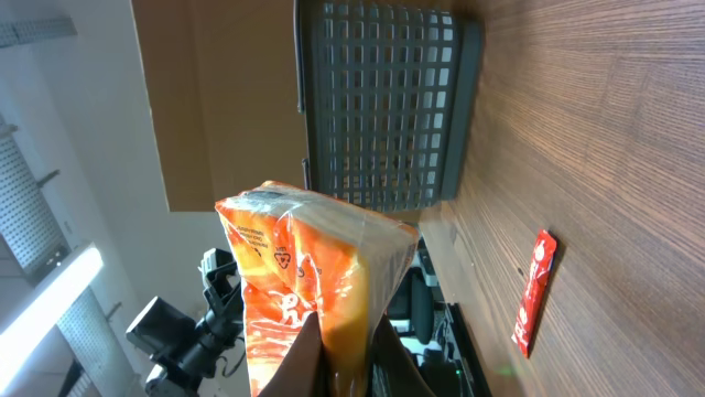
Give the depth of the spot at pixel (258, 76) relative to the camera. [centimeters]

89.6

Depth of the spot at pixel (53, 213) from the viewer, in centimeters?

219.6

If I'm looking through this camera, how far away is the spot at pixel (485, 141), in centimeters?

52.7

What's the camera depth reading for the spot at pixel (220, 78), in centimeters?

90.2

I want to know how far the spot at pixel (78, 117) is from the camera. [centimeters]

230.5

Give me the direct distance from the spot at pixel (220, 78) to the spot at pixel (485, 141). [centimeters]

68.2

I need to know which of the spot at pixel (105, 156) and the spot at pixel (458, 349) is farther from the camera.

spot at pixel (105, 156)

